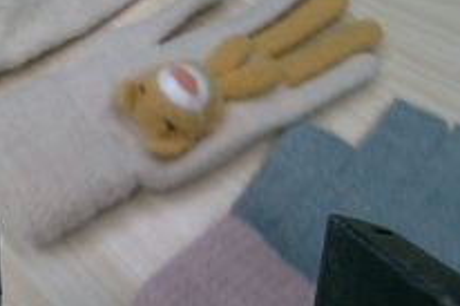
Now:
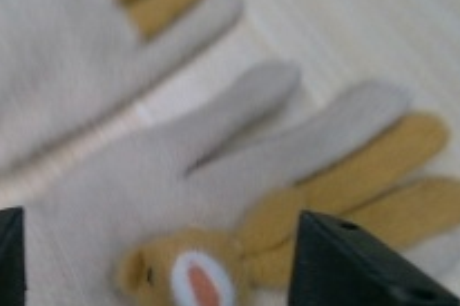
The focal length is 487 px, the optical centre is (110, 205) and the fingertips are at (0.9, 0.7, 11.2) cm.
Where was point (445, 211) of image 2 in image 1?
[360, 37]
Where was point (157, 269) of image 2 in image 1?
[147, 83]
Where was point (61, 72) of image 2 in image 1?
out of view
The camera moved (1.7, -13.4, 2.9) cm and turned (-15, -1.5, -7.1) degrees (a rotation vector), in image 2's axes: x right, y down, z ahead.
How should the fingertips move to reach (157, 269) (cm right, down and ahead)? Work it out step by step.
Match in image 1: (147, 83)
Lens distortion: small
With the camera's turn undone = (147, 83) rotated by (15, 1.5, 7.1) degrees = (190, -59)
Disparity in y = -59 - 269 = -328 px
Pixels from centre = -59 - 205 = -264 px
Depth = (focal length × move down - pixels from centre × move ahead) / disparity = (487 × (-13.4) - (-264) × 2.9) / (-328) = (-6525.8 - (-765.6)) / (-328) = -5760.2 / (-328) = 17.6 cm
Right of the camera = (x - centre x) × depth / focal length = (157 - 110) × 17.6 / 487 = 1.7 cm
Down from the camera = (y - centre y) × depth / focal length = (269 - 205) × 17.6 / 487 = 2.3 cm
From the fingertips = (right, down, depth) - fingertips = (1.7, 2.3, 17.6) - (0.9, 0.7, 11.2) = (0.8, 1.6, 6.4) cm
Between the fingers? no
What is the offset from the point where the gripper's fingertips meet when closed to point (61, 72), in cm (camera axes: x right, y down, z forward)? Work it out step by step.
Match in image 1: out of view, so can't triangulate
Depth ≈ 21.2 cm
Right of the camera = (x - centre x) × depth / focal length = (61 - 110) × 21.2 / 487 = -2.1 cm
Down from the camera = (y - centre y) × depth / focal length = (72 - 205) × 21.2 / 487 = -5.8 cm
From the fingertips = (right, down, depth) - fingertips = (-2.1, -5.8, 21.2) - (0.9, 0.7, 11.2) = (-3.0, -6.5, 10.0) cm
Between the fingers? no
